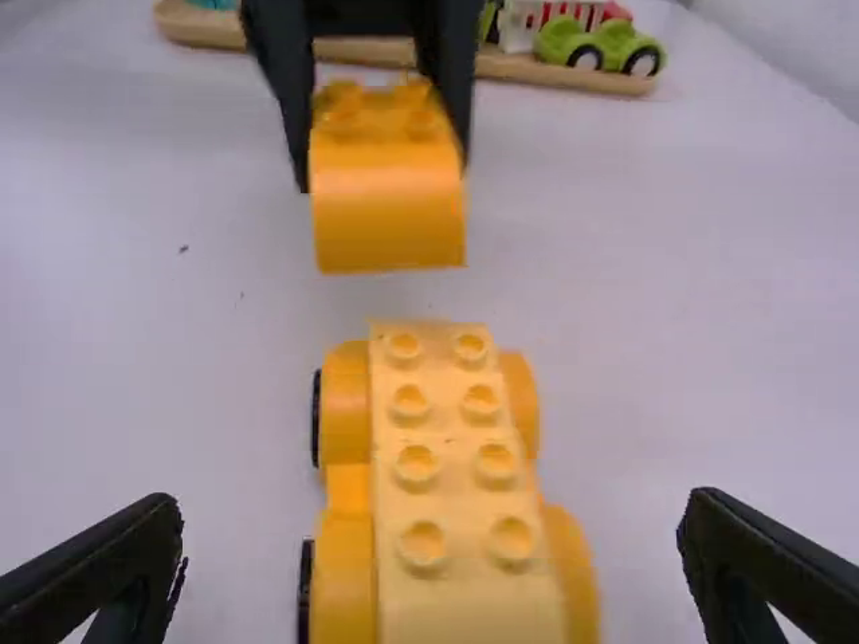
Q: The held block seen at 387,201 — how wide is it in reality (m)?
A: 0.032 m
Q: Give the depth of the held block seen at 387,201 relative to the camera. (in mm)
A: 107 mm
